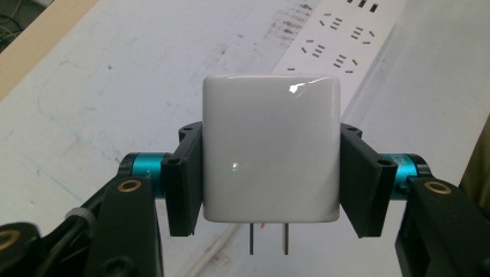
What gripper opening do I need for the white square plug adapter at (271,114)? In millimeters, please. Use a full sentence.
To fit around the white square plug adapter at (271,114), the fingers should spread 48mm.

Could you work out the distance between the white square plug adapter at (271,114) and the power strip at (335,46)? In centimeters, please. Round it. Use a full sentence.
As the crow flies, the white square plug adapter at (271,114) to the power strip at (335,46) is 23cm.

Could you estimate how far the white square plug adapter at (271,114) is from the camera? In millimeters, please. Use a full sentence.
The z-distance from the camera to the white square plug adapter at (271,114) is 88mm.

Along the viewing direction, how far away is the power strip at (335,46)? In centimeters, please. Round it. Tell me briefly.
The power strip at (335,46) is at a depth of 27cm.

